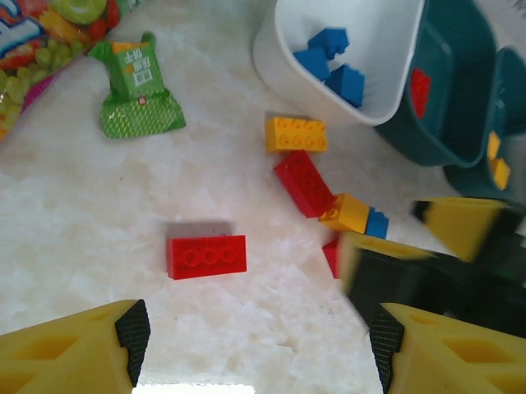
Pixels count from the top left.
Whether the yellow brick at column 295, row 135 is to the gripper's right.
[1] No [2] Yes
Answer:
[2]
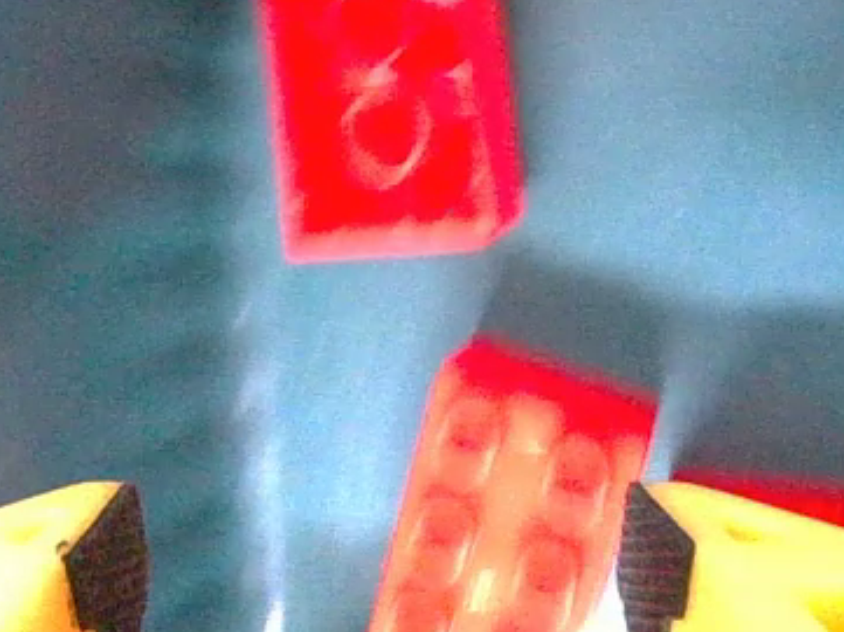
Whether the blurred red lego at column 508, row 546 is to the gripper's right.
[1] Yes [2] No
Answer:
[1]
